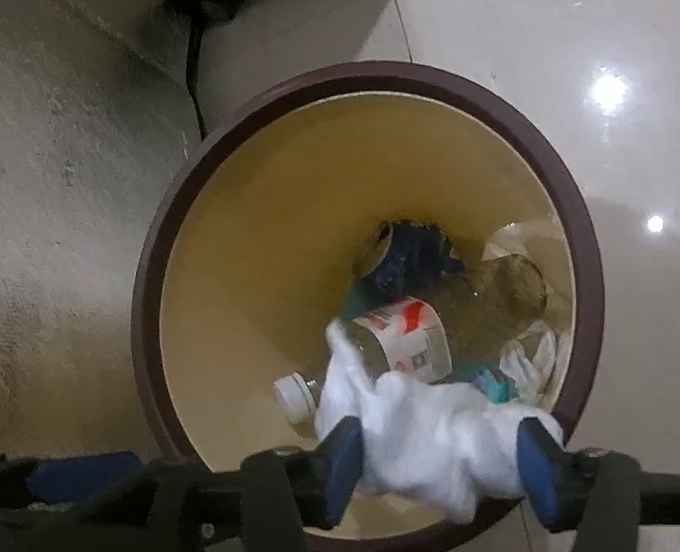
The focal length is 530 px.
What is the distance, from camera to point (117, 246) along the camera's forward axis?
0.452 meters

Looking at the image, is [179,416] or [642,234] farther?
[642,234]

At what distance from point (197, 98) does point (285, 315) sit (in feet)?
1.323

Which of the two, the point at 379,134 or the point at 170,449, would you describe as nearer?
the point at 170,449

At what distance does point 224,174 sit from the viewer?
311 mm

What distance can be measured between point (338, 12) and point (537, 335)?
0.454 m

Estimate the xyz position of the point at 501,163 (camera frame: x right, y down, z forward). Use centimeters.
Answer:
(8.2, -5.9, 26.5)

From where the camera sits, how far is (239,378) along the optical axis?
0.346m

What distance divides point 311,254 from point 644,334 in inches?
11.46

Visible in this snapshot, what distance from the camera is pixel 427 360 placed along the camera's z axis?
36.8cm

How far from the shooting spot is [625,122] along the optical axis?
1.454 ft

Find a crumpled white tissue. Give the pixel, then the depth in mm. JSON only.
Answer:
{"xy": [434, 439], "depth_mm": 131}

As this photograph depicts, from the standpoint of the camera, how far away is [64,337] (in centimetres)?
37.1

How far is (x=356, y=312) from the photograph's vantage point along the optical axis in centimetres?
44.6

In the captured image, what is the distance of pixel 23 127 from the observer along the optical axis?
1.233ft

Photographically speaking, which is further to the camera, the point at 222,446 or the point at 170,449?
the point at 222,446

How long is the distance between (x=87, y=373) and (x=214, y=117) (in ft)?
1.265

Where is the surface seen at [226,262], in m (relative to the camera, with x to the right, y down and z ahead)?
(-0.075, -0.009, 0.345)
